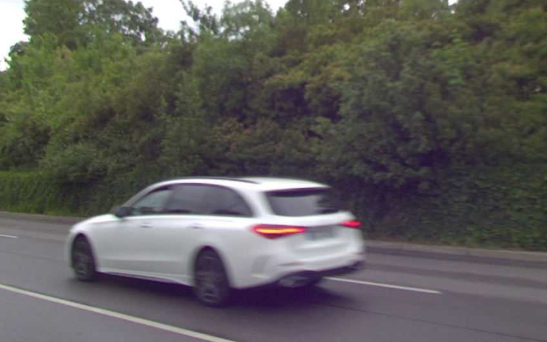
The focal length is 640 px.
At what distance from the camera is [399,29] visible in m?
15.0

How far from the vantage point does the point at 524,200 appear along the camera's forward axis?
11075 millimetres

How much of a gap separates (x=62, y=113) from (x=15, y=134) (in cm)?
242

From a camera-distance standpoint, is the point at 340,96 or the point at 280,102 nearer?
the point at 340,96

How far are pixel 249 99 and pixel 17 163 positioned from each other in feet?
48.1

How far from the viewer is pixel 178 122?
58.2 ft

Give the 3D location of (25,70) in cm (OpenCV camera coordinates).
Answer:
(-1223, -487, 3265)

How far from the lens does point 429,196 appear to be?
1265 centimetres

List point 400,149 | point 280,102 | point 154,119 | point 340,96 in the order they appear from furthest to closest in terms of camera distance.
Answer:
1. point 154,119
2. point 280,102
3. point 340,96
4. point 400,149

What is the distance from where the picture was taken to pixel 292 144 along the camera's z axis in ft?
50.9

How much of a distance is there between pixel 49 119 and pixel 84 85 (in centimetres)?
185

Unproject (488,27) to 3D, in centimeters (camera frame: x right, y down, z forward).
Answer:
(494, -319, 1439)

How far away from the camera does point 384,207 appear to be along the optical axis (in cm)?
647

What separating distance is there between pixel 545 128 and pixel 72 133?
16880 millimetres

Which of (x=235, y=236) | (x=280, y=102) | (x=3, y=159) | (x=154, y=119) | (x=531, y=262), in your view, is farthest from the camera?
(x=3, y=159)

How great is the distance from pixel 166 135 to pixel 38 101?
34.8ft

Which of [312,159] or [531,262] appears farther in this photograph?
[312,159]

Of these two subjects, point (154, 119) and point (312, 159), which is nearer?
point (312, 159)

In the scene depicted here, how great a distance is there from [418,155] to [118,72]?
1494 centimetres

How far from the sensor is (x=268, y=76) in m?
17.7

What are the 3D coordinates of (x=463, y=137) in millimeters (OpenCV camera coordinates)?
(3737, -647, 12329)

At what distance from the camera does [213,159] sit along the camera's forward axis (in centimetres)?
1679

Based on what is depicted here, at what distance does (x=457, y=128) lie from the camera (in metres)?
12.0
